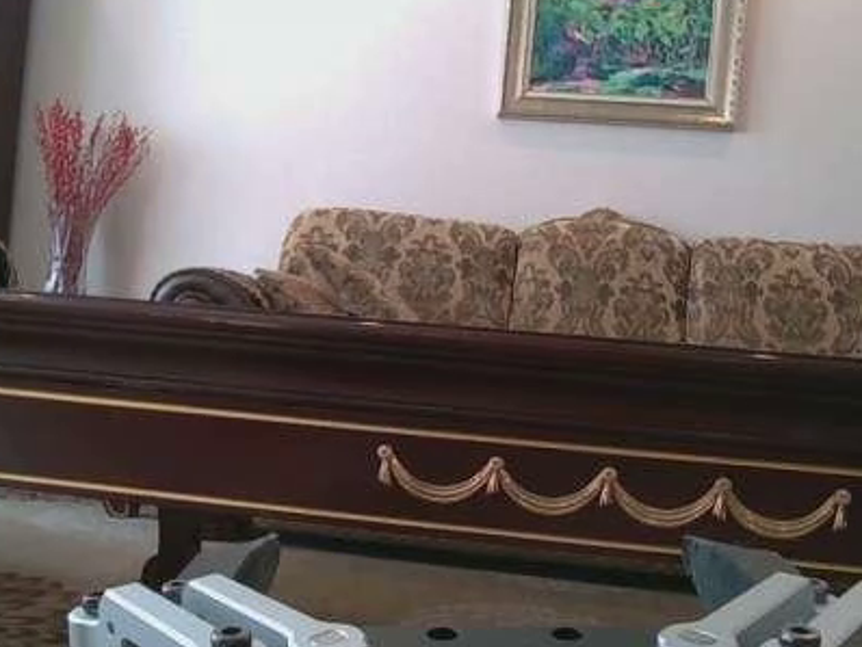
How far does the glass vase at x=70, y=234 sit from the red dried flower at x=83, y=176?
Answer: Close to 8.4 in.
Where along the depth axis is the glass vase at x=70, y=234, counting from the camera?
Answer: Somewhere near 115.1 in.
